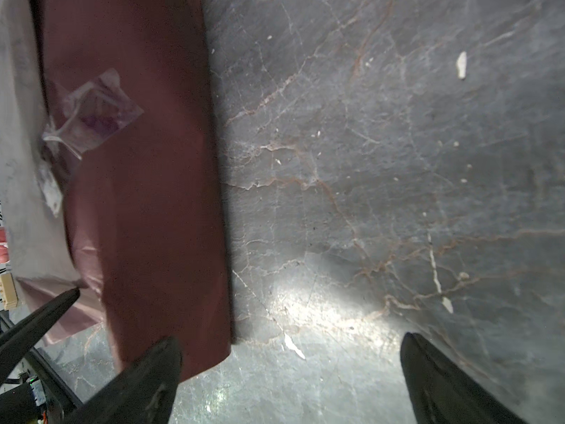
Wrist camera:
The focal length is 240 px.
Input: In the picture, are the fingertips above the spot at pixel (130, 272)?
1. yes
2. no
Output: 2. no
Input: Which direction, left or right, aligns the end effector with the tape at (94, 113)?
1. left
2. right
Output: 1. left
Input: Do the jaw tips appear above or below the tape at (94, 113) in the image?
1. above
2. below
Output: 2. below
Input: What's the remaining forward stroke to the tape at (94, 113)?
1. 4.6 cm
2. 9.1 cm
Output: 1. 4.6 cm
